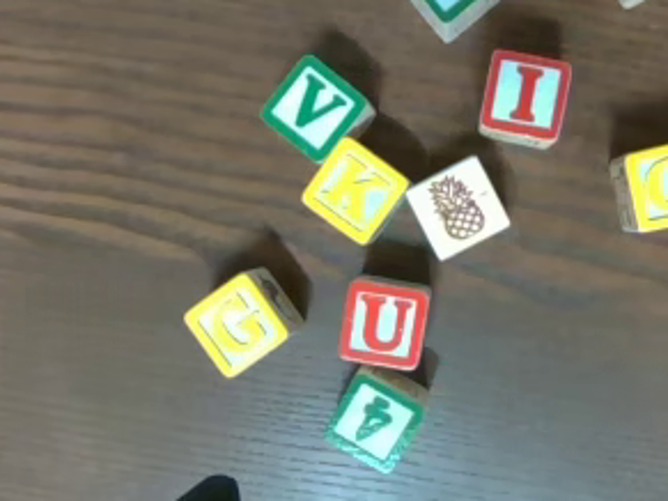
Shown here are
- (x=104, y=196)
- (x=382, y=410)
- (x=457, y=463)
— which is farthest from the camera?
(x=104, y=196)

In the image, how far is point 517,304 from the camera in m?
0.30

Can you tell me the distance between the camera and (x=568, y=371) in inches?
11.79

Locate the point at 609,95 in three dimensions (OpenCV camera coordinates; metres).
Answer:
(0.113, -0.063, 0.292)

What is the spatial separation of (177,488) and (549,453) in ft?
0.52

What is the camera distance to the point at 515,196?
0.985ft

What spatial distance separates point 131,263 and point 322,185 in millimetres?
97

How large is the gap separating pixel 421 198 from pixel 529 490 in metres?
0.13

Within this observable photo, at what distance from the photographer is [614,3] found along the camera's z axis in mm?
290

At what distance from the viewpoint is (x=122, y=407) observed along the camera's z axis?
1.093 ft

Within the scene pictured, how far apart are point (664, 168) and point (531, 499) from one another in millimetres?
147

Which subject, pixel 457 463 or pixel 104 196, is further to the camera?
pixel 104 196

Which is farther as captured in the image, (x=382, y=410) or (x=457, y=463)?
(x=457, y=463)

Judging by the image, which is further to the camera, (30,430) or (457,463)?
(30,430)

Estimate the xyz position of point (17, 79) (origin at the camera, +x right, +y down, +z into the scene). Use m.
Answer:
(-0.129, -0.071, 0.334)

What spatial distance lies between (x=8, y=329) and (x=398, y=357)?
171mm

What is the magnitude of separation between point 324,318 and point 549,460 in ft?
0.37

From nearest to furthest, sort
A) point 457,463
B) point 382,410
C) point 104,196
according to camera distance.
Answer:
point 382,410, point 457,463, point 104,196

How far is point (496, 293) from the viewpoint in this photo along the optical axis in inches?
11.94

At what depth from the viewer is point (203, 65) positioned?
320 millimetres

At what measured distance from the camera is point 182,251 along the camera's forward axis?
1.067ft

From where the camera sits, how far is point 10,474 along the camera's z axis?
1.125ft

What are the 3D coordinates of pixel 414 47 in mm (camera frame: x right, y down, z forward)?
(34, -83, 305)
